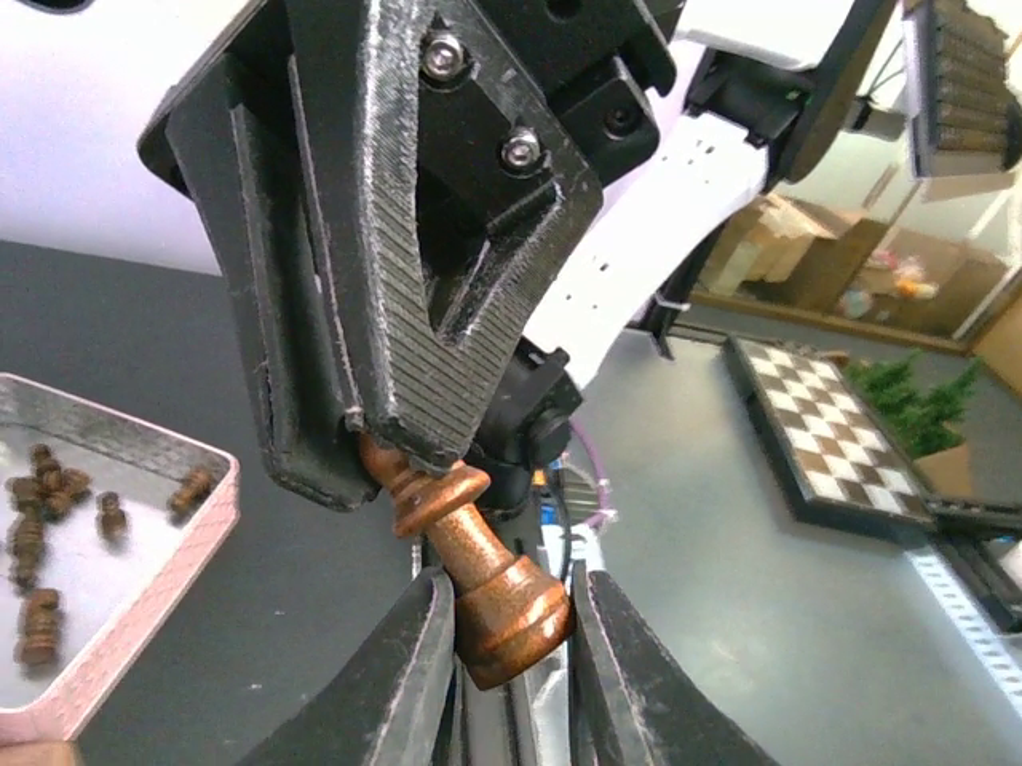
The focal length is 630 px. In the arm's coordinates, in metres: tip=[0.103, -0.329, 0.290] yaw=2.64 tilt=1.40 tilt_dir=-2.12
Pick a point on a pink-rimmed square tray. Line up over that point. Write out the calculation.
Pink-rimmed square tray: pixel (87, 438)
Where the gripper would land: (517, 603)
Offset right in the image ≈ -0.230 m
Offset up in the image ≈ 0.254 m
Image right, in the arm's axes = (cos(yaw), sin(yaw)) = (cos(2.64), sin(2.64)) = (-0.877, 0.481)
Image up, in the arm's axes = (-sin(yaw), cos(yaw)) = (-0.481, -0.877)
Move = offset right · image right + offset up · image up = -0.230 · (-0.877, 0.481) + 0.254 · (-0.481, -0.877) = (0.080, -0.333) m
Goal = tip + move = (0.103, -0.329) + (0.080, -0.333) = (0.183, -0.662) m
Length of the move = √(0.080² + (-0.333)²) = 0.342 m
Lined up to begin with (within 0.02 m)? 0.342 ≥ 0.02, so no
